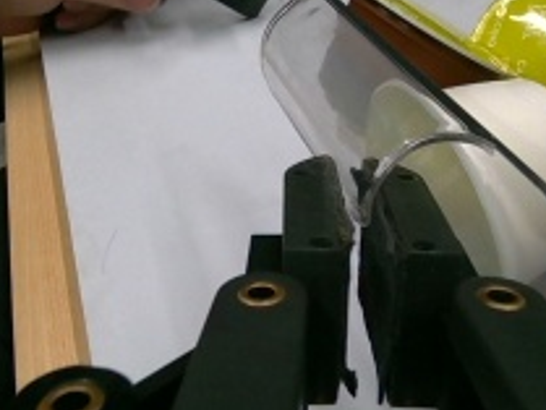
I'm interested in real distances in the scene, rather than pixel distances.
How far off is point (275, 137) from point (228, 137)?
0.02m

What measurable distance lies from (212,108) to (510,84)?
193mm

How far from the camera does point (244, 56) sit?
1.050ft

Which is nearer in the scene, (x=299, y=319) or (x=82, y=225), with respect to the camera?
(x=299, y=319)

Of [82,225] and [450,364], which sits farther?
[82,225]

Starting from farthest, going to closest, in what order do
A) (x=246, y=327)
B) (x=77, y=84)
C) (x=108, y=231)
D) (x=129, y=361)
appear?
1. (x=77, y=84)
2. (x=108, y=231)
3. (x=129, y=361)
4. (x=246, y=327)

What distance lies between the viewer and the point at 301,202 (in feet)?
0.30

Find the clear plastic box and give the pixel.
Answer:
(427, 142)

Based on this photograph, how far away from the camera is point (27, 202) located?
0.933 feet

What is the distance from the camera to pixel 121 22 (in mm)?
380

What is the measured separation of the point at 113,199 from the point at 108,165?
1.00 inches

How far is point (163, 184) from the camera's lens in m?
0.25

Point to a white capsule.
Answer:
[505,150]

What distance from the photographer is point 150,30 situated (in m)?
0.36

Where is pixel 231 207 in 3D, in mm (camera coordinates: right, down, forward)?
(-16, 1, 229)

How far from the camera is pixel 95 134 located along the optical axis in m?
0.28

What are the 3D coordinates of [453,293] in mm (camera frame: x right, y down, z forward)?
(23, 12, 73)

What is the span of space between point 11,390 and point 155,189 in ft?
0.34

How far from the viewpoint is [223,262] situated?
0.21 meters
